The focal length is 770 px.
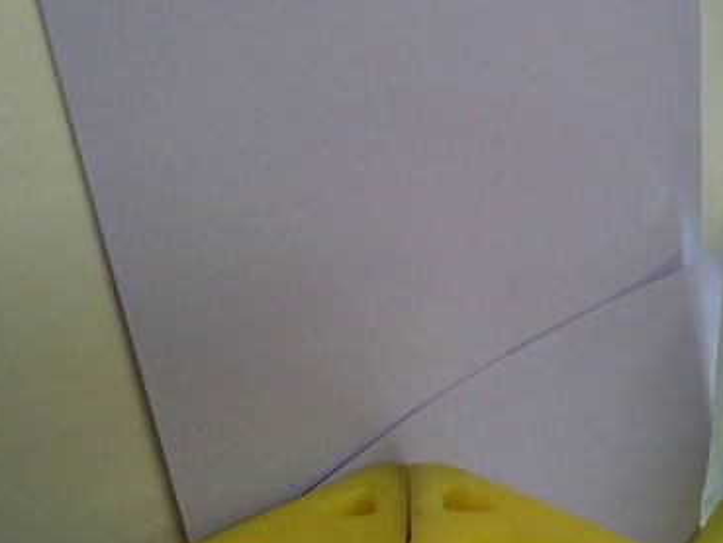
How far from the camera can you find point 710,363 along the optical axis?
14.8cm

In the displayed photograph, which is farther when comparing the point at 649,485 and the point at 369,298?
the point at 649,485

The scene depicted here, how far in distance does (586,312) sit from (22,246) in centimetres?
8.2

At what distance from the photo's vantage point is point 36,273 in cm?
6.5

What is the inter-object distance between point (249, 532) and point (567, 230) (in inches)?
2.42

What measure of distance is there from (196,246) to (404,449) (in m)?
0.040

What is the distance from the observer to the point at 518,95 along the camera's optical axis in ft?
0.324

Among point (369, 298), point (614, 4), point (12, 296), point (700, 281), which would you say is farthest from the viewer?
point (700, 281)

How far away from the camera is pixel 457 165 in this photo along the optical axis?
0.094 m

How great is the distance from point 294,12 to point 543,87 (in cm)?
4.1

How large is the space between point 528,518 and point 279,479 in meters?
0.027

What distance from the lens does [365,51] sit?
8.2 centimetres

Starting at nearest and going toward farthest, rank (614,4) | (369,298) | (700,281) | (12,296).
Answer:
(12,296), (369,298), (614,4), (700,281)

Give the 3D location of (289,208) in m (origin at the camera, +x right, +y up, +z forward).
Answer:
(-0.007, 0.006, 0.079)

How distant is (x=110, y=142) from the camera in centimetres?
6.6

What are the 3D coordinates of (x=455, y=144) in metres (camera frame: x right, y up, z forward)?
(0.012, 0.016, 0.093)

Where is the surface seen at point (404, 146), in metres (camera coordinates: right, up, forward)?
(0.005, 0.014, 0.088)

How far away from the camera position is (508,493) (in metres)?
0.082

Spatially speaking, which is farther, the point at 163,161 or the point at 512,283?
the point at 512,283

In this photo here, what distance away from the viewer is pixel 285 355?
0.270 feet

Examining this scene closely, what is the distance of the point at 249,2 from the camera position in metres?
0.072

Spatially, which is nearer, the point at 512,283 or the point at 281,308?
the point at 281,308
